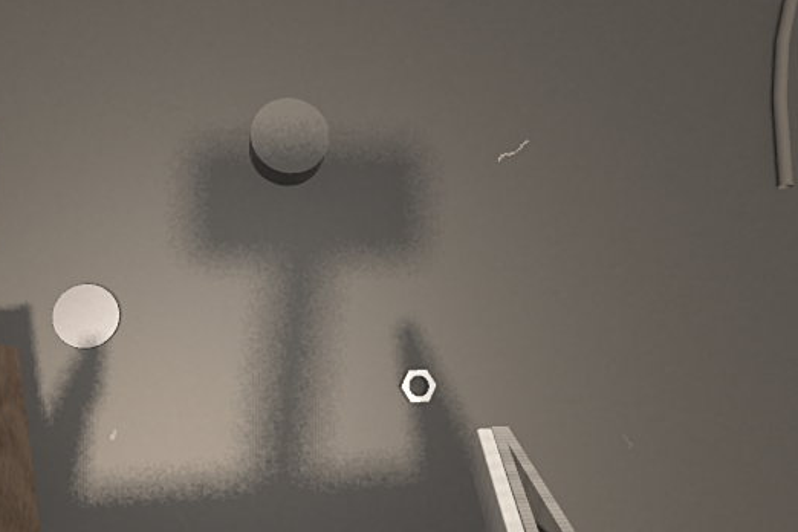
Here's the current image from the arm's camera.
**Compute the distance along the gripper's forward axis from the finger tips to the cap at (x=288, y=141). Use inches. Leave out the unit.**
5.0

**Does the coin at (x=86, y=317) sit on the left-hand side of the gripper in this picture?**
Yep

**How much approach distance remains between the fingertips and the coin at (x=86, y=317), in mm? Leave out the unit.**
93

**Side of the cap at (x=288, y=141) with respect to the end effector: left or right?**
right

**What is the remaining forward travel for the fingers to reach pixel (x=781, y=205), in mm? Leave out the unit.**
143

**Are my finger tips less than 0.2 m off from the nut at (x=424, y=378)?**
Yep

